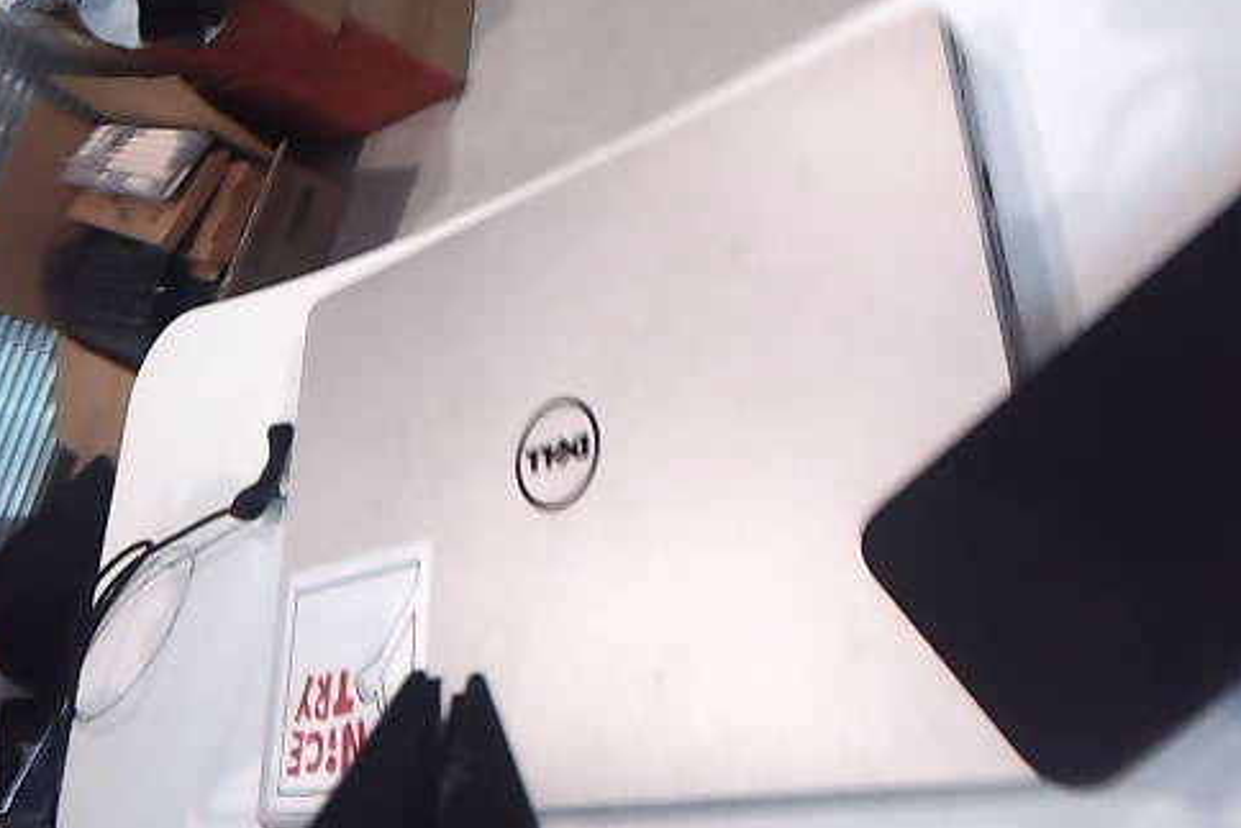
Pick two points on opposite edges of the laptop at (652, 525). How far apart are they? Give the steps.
True size: about 22.4 cm
Edges: (628, 142), (670, 800)
Apparent size = sqrt((670 - 628)^2 + (800 - 142)^2) = 659 px
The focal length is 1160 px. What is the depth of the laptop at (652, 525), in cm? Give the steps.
Distance from the camera = focal length * true size / apparent size = 1160 * 22.4 / 659 = 39.4 cm
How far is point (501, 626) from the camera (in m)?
0.40
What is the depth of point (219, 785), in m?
0.51
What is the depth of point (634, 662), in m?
0.36
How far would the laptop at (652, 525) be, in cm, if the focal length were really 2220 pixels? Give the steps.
Distance from the camera = focal length * true size / apparent size = 2220 * 22.4 / 659 = 75.5 cm
